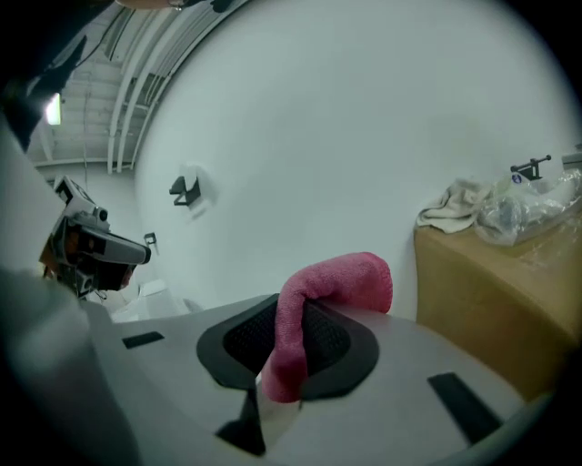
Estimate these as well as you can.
- Could you check which is nearer to the camera, the pink cloth at (314, 279) or pixel (285, 177)?
[A] the pink cloth at (314, 279)
[B] pixel (285, 177)
- A
- From the camera, how far is pixel (211, 290)?
[A] 479.7 cm
[B] 246.9 cm
[C] 65.4 cm
[D] 127.0 cm
- C
- what is distance of pixel (400, 196) to the camera
[A] 12.7 cm
[B] 27.1 cm
[C] 5.9 cm
- B
- closer to camera: pixel (341, 141) or pixel (255, 200)?
[A] pixel (341, 141)
[B] pixel (255, 200)
- A
- Work out how much farther pixel (190, 223) lies from the camera than pixel (320, 105) does.
[A] 32.3 cm
[B] 18.8 cm
[C] 10.9 cm
- A
